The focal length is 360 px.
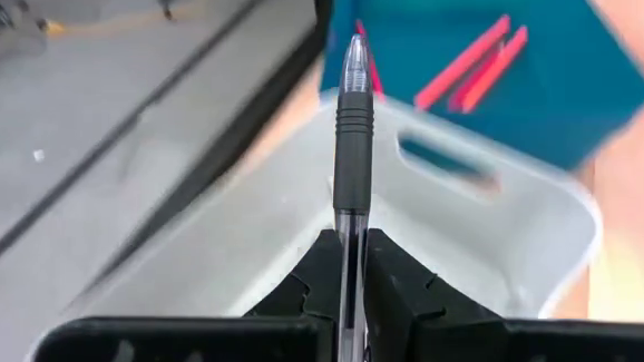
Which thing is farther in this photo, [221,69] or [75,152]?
[221,69]

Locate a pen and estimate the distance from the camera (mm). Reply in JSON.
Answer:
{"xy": [352, 125], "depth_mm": 106}

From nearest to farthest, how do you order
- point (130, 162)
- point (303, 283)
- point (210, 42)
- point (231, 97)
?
point (303, 283) < point (130, 162) < point (231, 97) < point (210, 42)

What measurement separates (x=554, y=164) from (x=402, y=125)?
0.12m

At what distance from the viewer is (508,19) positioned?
0.36m

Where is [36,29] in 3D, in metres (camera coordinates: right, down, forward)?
(-1.855, -0.983, 2.307)

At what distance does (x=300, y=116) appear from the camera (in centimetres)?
30.7

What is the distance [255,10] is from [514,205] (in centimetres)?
230.7

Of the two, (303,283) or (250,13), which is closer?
(303,283)

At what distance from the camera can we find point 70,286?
116.3 centimetres

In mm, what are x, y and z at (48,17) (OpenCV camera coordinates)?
(-1851, -1107, 2405)

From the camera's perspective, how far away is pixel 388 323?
0.07 m

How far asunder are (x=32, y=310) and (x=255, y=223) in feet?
4.39

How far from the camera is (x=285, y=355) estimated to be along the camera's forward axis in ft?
0.12

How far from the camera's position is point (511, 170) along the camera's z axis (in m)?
0.17

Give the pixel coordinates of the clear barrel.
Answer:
[348,219]

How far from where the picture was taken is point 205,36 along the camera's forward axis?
2.04 m

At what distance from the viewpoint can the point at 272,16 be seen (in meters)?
2.12

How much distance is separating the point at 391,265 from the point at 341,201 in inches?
1.13
